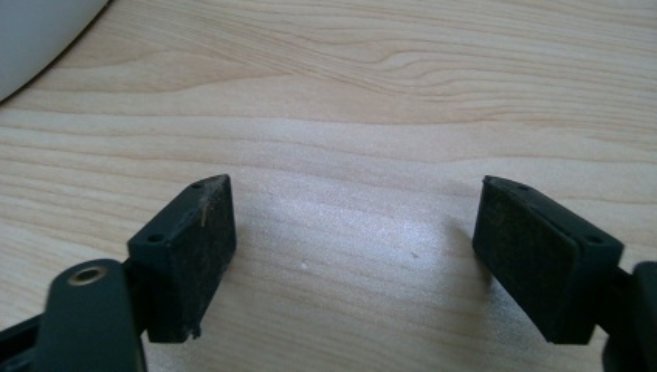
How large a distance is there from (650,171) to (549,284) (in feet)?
0.290

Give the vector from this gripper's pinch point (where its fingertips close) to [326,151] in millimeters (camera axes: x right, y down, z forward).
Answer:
(-9, -19, 7)

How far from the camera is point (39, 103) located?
128 mm

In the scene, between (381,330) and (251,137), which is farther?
(251,137)

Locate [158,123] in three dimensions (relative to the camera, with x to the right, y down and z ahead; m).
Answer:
(-0.062, -0.023, 0.124)

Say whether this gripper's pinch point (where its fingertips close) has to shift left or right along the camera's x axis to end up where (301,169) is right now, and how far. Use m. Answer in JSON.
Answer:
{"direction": "left", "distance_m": 0.018}

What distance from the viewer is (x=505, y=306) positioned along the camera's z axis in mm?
96

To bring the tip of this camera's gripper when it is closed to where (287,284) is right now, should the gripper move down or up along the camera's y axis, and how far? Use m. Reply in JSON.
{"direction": "down", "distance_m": 0.022}

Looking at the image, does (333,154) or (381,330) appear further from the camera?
(333,154)

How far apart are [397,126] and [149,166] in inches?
3.50

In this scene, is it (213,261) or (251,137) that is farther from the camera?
(251,137)

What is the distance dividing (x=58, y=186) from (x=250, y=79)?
0.076 meters

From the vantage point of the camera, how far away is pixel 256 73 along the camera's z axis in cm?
13.6

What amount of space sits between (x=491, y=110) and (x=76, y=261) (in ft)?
0.493

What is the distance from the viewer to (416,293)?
97 mm

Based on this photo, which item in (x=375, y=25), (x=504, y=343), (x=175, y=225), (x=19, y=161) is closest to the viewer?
(x=175, y=225)

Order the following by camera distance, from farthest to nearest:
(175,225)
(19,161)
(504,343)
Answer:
(19,161)
(504,343)
(175,225)

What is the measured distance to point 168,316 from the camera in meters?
0.064

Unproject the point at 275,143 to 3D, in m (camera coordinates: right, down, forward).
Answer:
(-0.019, -0.015, 0.120)

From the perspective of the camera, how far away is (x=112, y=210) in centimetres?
10.8

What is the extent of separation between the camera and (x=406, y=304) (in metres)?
0.095

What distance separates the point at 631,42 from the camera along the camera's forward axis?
148mm

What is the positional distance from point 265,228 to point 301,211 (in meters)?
0.012

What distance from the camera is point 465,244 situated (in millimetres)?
104

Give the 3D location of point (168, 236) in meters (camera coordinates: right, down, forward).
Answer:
(-0.029, 0.009, 0.061)

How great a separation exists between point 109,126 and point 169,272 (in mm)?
89

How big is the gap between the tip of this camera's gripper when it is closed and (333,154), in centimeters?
2.0
